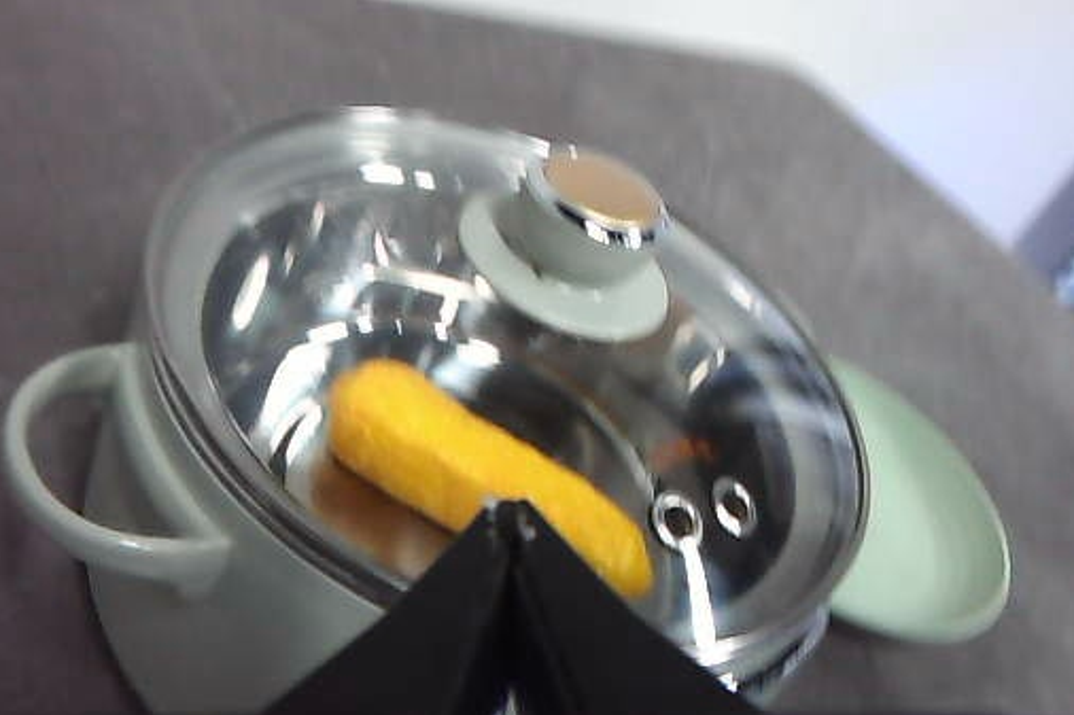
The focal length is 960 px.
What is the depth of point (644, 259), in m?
0.280
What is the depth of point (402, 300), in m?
0.394
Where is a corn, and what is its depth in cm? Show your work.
Location: (470, 472)
Opposite edges: (331, 388), (649, 591)
Apparent size = √((649 - 331)² + (591 - 388)²) = 377 px
Physical size ≈ 13.5 cm
Depth = focal length · physical size / apparent size = 960 · 13.5 / 377 = 34.4 cm
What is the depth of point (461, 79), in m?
0.748
